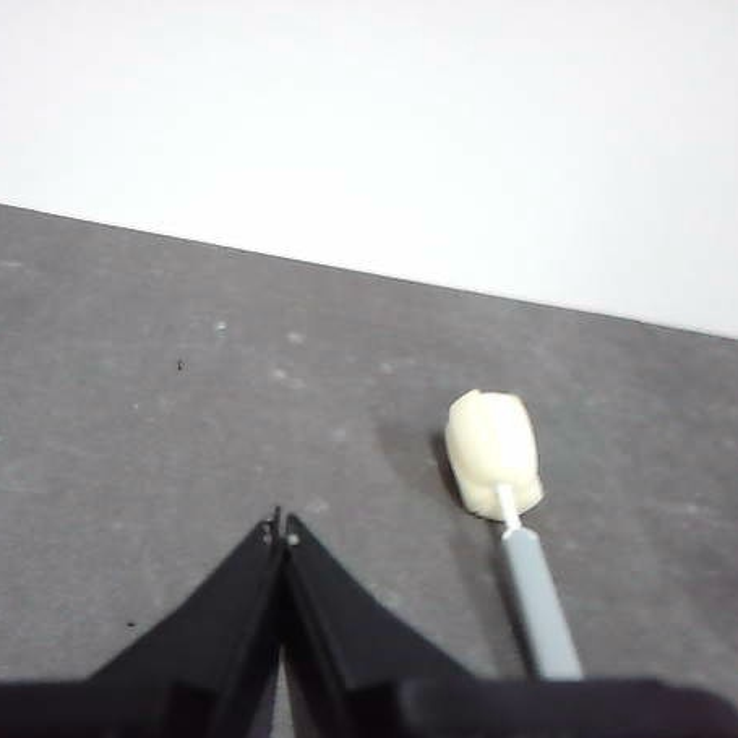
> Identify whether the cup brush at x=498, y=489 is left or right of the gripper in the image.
right
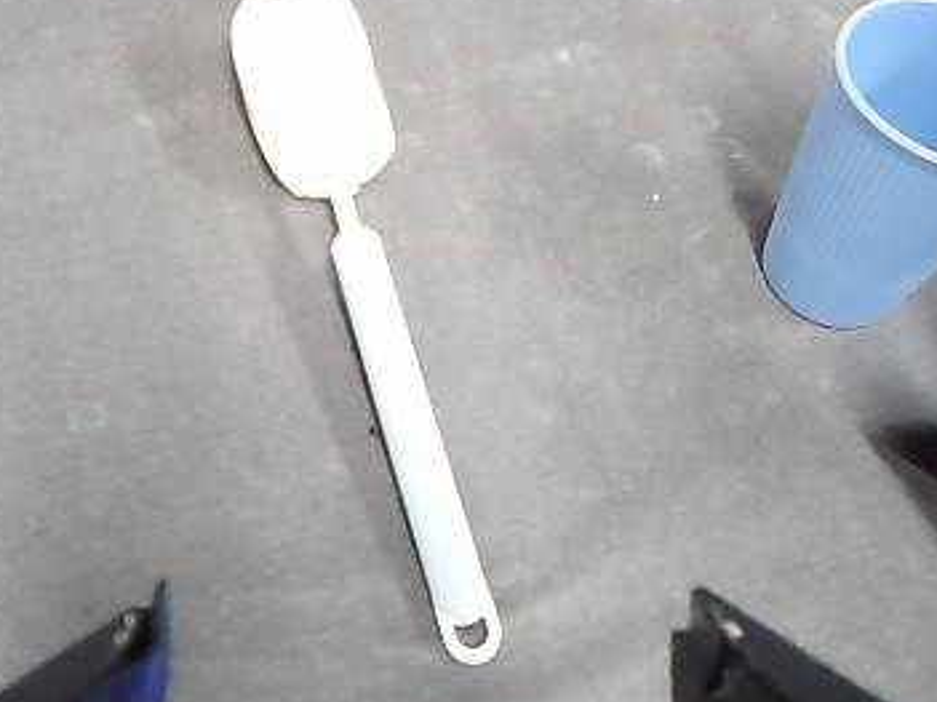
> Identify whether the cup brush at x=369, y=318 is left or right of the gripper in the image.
left
